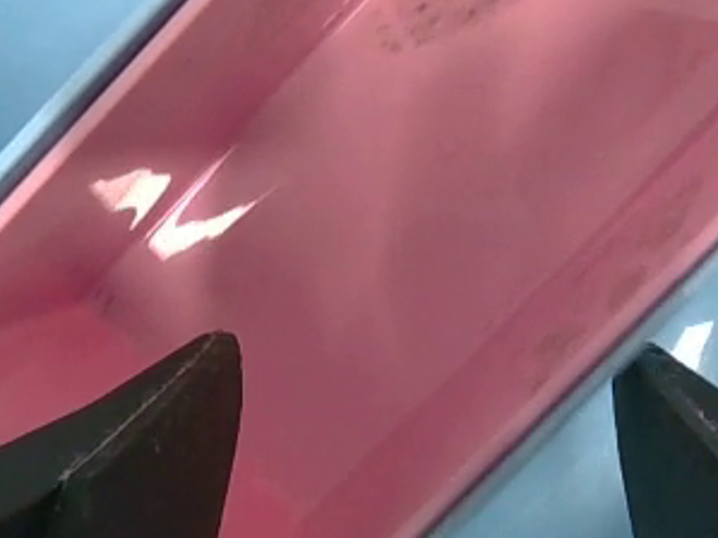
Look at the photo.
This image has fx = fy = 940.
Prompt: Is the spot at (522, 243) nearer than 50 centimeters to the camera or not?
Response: Yes

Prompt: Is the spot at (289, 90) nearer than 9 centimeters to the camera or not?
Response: No

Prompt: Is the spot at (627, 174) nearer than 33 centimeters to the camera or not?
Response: Yes

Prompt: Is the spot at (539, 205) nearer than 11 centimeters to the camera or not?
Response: No

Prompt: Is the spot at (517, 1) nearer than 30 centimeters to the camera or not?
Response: Yes

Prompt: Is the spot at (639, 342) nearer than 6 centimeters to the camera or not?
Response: No

